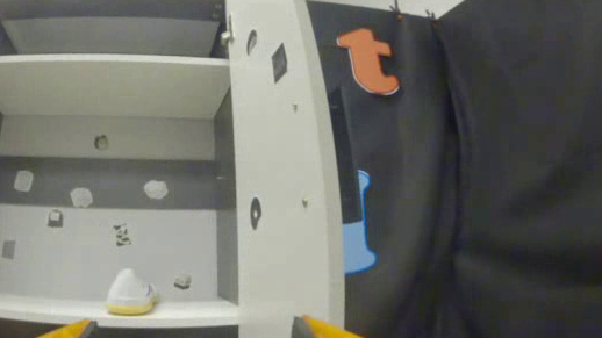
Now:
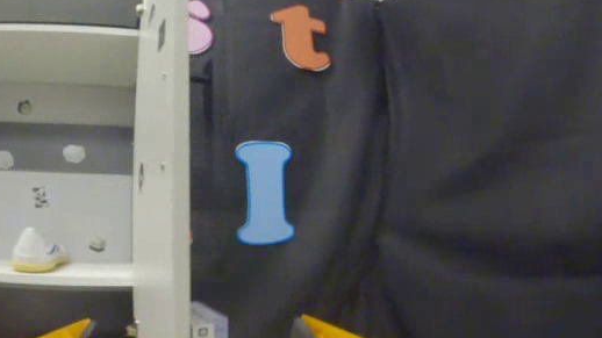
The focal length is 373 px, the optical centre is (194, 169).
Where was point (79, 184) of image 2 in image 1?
[161, 220]
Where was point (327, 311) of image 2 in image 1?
[407, 335]
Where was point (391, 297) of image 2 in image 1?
[467, 319]
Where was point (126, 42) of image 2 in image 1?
[210, 72]
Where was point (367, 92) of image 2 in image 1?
[436, 112]
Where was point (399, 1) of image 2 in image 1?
[455, 18]
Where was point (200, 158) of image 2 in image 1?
hidden
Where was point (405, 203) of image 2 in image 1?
[479, 223]
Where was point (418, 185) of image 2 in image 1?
[492, 203]
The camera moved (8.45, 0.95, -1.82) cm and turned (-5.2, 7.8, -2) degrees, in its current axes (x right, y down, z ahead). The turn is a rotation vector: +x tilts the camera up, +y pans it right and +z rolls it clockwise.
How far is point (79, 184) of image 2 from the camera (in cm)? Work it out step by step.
Same point in image 1: (161, 220)
Lens distortion: too large to triangulate
Estimated depth ≈ 84.5 cm
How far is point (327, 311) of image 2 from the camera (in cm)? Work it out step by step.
Same point in image 1: (407, 335)
Lens distortion: too large to triangulate
Estimated depth ≈ 106.9 cm
